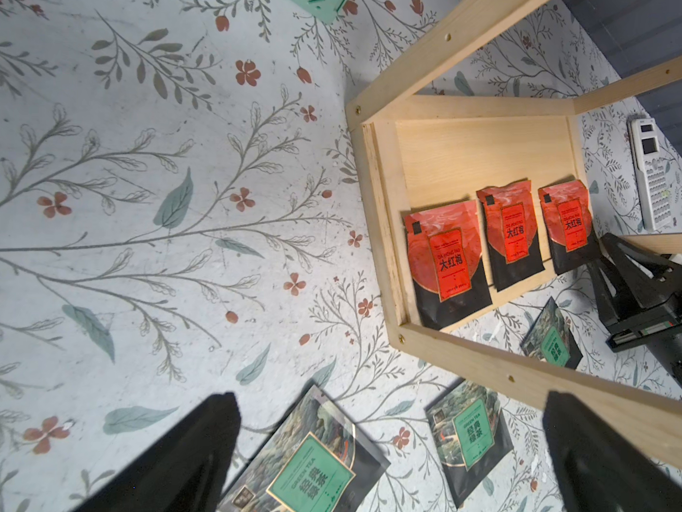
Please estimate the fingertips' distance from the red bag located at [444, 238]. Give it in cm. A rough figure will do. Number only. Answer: 18
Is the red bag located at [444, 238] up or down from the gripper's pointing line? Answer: down
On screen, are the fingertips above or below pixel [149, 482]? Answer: above
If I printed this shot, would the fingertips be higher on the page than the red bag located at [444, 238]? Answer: no
